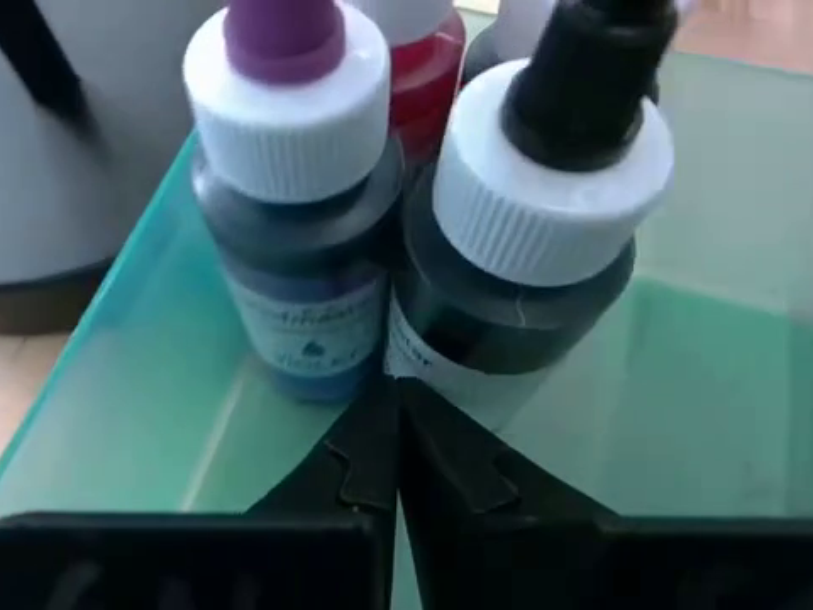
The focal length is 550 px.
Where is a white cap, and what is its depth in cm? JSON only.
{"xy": [539, 222], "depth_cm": 6.8}
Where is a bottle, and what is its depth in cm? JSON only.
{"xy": [287, 58], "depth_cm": 7.0}
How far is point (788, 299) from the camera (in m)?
0.163
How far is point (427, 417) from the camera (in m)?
0.085
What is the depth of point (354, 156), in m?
0.079
